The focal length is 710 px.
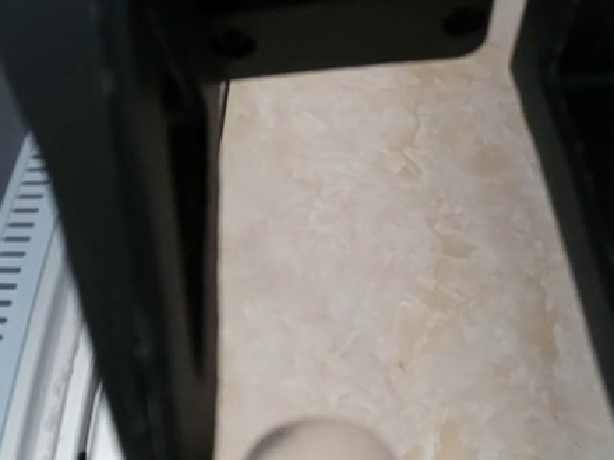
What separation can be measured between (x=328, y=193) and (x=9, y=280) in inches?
7.53

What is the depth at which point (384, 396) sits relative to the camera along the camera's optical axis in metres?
0.342

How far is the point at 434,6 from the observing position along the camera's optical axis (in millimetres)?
111

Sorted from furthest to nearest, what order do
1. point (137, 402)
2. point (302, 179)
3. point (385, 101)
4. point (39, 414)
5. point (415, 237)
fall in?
1. point (385, 101)
2. point (302, 179)
3. point (415, 237)
4. point (39, 414)
5. point (137, 402)

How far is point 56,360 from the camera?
13.94 inches

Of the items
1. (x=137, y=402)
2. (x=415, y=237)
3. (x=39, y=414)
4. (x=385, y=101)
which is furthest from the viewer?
(x=385, y=101)

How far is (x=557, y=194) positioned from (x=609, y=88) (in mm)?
19

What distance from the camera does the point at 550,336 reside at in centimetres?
36.0

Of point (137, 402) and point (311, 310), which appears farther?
point (311, 310)

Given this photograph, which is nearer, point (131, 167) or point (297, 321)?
point (131, 167)

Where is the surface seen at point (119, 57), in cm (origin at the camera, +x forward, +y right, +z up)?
(6.4, -1.7, 1.6)

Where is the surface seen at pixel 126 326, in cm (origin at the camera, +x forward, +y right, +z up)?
(6.4, -1.7, -0.9)

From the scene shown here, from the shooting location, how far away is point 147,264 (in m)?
0.064

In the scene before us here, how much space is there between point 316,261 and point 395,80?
159 millimetres

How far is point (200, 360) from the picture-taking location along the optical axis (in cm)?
7.8

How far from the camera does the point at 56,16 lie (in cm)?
6.4

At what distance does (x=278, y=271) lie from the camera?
1.272 ft

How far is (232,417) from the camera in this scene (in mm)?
337

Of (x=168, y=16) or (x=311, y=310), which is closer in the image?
(x=168, y=16)

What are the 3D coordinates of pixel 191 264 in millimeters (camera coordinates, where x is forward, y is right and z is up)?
(90, -15, -4)

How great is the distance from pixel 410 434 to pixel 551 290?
0.382ft

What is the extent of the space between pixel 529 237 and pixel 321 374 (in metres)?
0.147

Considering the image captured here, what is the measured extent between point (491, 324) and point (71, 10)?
0.332m
